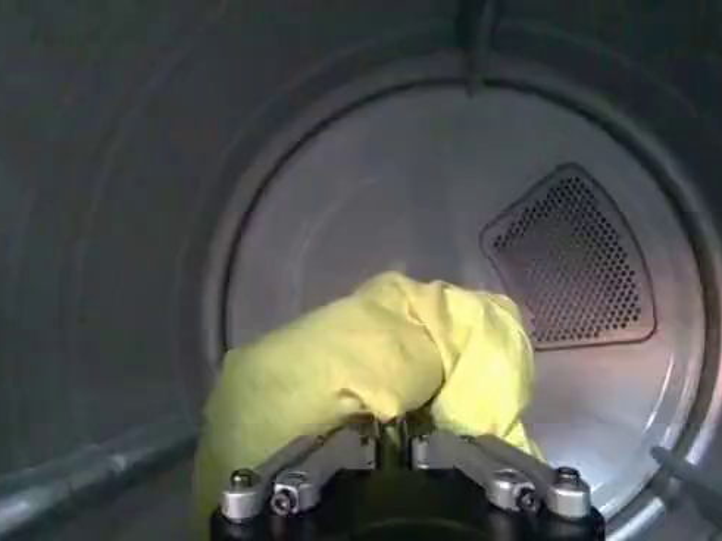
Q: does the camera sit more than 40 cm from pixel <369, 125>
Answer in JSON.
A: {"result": true}
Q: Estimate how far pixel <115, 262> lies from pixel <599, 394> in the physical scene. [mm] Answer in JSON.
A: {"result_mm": 561}
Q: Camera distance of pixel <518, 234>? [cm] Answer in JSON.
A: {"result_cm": 61.9}
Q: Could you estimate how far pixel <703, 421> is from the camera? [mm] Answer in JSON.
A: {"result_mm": 535}
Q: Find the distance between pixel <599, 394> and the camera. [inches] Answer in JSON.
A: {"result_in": 23.1}
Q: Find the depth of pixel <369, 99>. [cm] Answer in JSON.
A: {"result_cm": 62.3}
